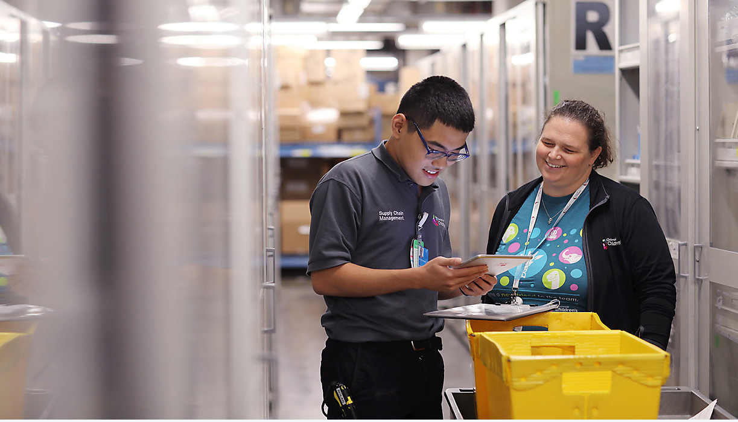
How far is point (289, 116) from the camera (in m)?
8.359
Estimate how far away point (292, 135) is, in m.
8.461
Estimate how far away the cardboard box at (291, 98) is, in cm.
823.4
